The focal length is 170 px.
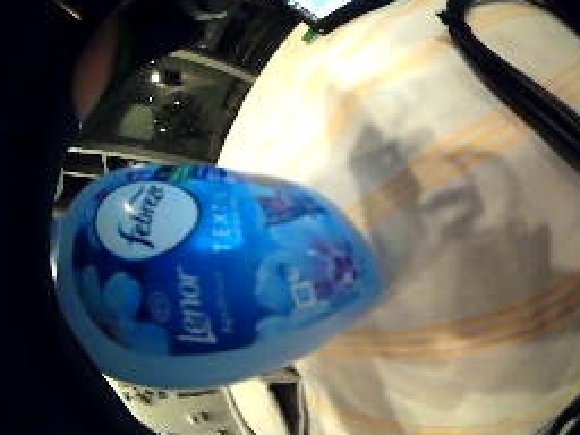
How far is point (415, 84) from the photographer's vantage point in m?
0.06

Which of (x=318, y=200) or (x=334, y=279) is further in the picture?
(x=318, y=200)

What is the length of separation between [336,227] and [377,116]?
2.70 inches

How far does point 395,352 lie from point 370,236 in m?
0.06

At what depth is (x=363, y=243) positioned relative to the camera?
0.08 m

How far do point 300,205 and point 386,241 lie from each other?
0.142ft

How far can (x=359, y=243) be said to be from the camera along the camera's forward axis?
7.4cm

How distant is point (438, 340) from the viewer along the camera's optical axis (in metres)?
0.04

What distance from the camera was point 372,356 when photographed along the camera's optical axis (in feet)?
0.21

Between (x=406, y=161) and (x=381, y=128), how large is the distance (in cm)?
2.6

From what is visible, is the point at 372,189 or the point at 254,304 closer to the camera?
the point at 254,304

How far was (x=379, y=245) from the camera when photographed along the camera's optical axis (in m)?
0.07

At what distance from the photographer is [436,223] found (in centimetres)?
5.3

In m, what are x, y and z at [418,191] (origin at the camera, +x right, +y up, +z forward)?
(0.054, 0.011, 0.061)

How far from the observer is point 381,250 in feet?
0.24

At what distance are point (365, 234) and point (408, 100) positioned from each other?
0.245 ft

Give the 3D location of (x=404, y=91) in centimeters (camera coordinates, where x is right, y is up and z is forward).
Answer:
(6.0, 6.8, 6.5)

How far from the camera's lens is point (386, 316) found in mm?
65

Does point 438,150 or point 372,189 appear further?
point 372,189

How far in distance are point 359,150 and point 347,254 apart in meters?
0.06

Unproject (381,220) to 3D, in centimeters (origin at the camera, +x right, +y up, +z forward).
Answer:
(4.3, -0.2, 7.5)
